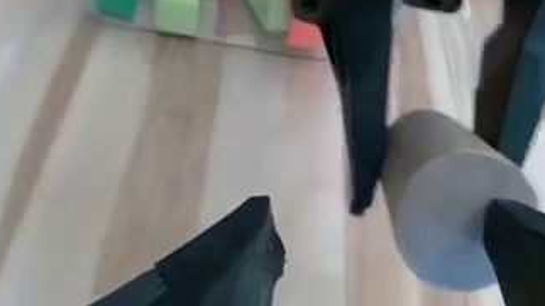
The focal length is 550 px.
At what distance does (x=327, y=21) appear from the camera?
181mm

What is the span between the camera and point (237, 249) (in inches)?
3.23

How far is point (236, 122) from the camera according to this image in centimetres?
37.5

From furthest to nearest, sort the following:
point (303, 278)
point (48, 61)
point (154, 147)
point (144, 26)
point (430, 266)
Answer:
point (144, 26) → point (48, 61) → point (154, 147) → point (303, 278) → point (430, 266)

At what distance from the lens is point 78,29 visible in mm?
401

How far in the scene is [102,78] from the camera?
37.9 cm

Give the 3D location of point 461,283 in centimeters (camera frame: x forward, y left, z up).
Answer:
(12.4, -4.4, -3.0)

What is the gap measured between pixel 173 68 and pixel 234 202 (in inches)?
4.52

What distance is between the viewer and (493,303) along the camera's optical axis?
1.064ft

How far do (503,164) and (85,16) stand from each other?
1.188 ft

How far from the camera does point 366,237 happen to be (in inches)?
13.33

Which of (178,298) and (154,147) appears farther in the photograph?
(154,147)

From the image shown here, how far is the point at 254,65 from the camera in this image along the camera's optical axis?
1.351 ft

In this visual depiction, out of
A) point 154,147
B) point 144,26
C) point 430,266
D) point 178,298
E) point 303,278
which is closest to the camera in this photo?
point 178,298

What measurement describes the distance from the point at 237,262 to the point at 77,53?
344 mm

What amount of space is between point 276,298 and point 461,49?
28.6 cm

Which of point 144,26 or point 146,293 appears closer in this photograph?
point 146,293

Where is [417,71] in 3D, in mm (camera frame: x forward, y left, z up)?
(439, -120, 67)

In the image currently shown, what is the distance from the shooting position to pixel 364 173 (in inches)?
5.86

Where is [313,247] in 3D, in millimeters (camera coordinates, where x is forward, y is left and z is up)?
(329, -26, -56)

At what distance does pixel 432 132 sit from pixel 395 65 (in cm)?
31.7

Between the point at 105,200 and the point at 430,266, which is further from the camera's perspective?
the point at 105,200
